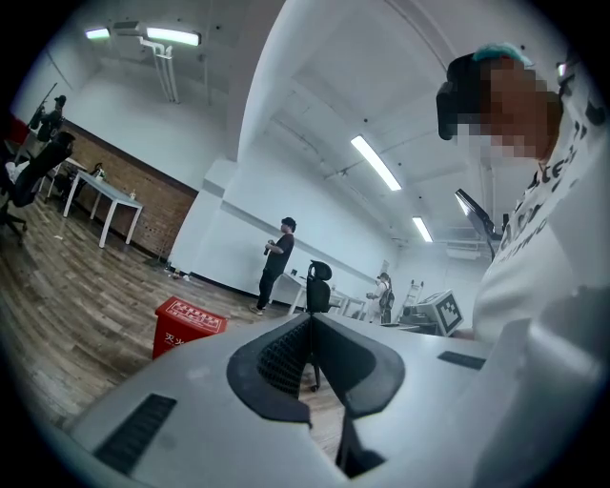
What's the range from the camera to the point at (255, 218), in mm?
2616
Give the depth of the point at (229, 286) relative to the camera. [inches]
97.0
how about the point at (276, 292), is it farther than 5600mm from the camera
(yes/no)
No
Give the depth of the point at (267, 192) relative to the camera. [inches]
102.4
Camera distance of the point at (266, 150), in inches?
98.9
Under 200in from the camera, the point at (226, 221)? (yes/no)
Yes
